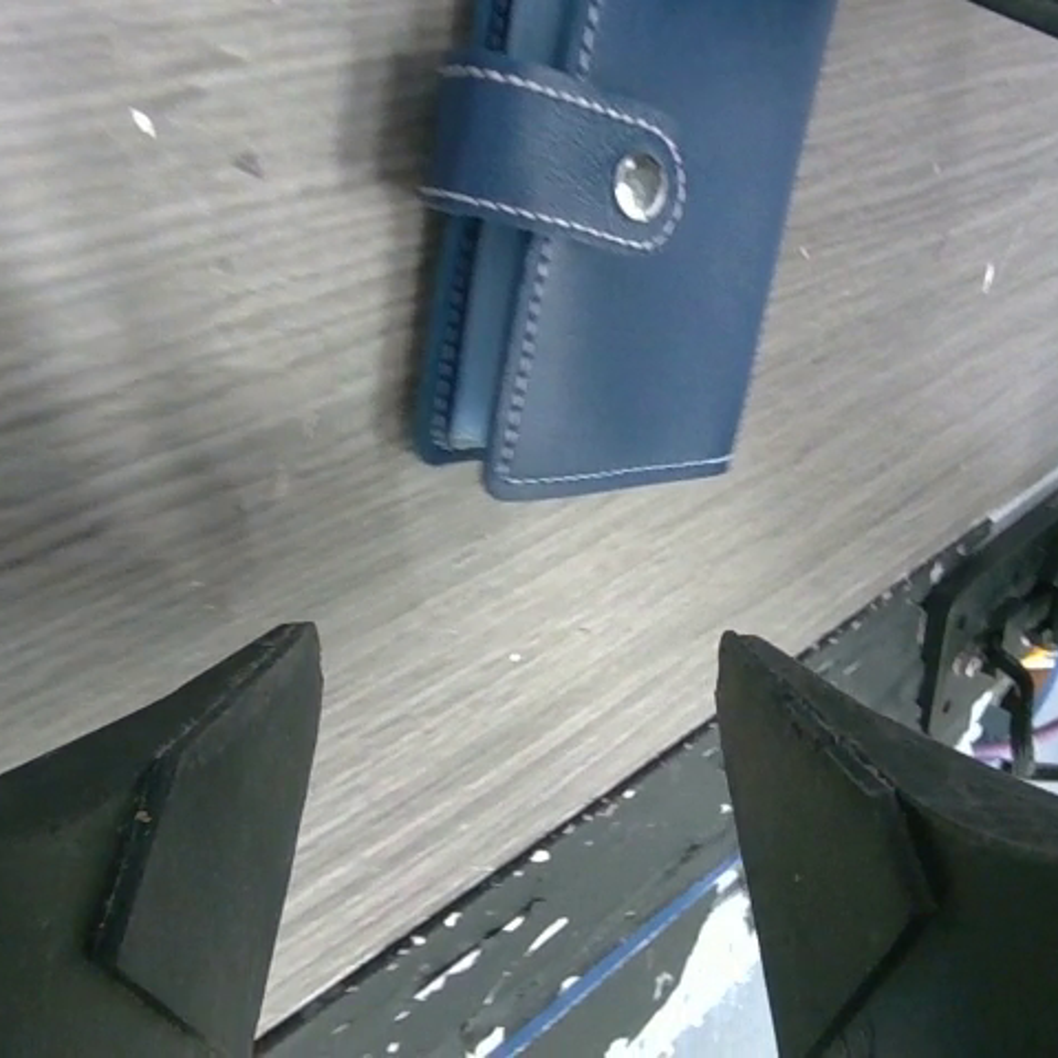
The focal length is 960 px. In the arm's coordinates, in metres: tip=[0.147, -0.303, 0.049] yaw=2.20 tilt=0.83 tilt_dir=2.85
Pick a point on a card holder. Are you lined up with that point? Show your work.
Card holder: at (624, 104)
Going straight down, the gripper lands at: (381, 570)
Error right in the picture ≈ 0.033 m
Error up in the picture ≈ 0.079 m
Picture right, in the arm's axes = (cos(yaw), sin(yaw)) = (cos(2.20), sin(2.20)) = (-0.589, 0.808)
Picture up, in the arm's axes = (-sin(yaw), cos(yaw)) = (-0.808, -0.589)
Move = error right * picture right + error up * picture up = 0.033 * (-0.589, 0.808) + 0.079 * (-0.808, -0.589) = (-0.083, -0.020) m
Goal = tip + move = (0.147, -0.303) + (-0.083, -0.020) = (0.064, -0.323) m
Distance to move = sqrt((-0.083)^2 + (-0.020)^2) = 0.085 m
Lined up (within 0.02 m)? 0.085 >= 0.02, so no
